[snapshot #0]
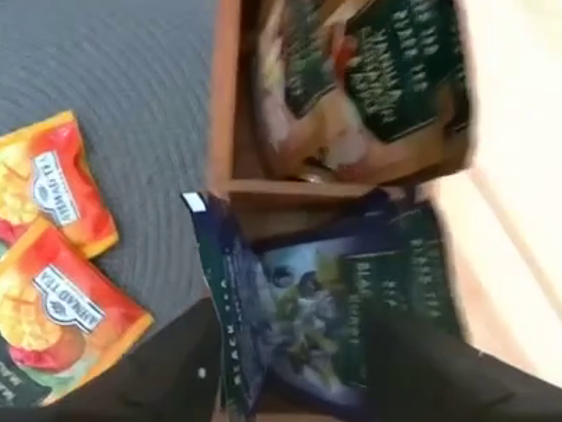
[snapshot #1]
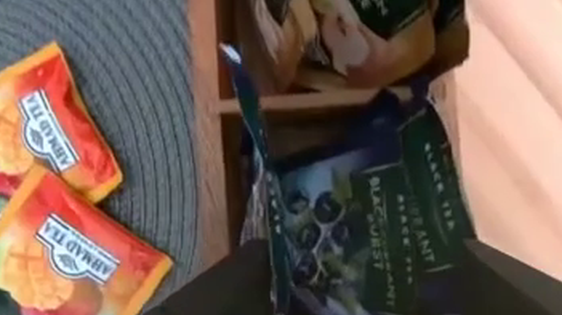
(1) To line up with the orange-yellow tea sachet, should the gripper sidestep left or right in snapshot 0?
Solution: Left
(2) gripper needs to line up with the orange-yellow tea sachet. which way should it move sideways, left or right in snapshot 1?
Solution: Left
